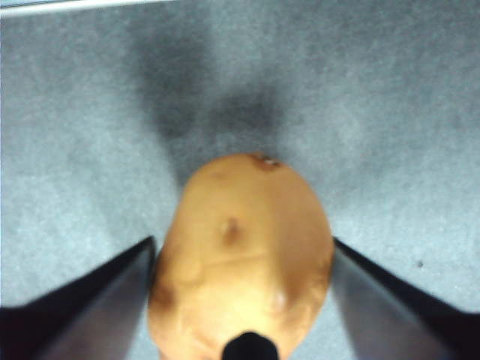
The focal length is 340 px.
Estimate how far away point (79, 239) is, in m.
0.16
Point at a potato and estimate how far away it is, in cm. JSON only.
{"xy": [240, 256], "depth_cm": 9.5}
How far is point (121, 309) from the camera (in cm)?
9.8
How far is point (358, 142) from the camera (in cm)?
13.6
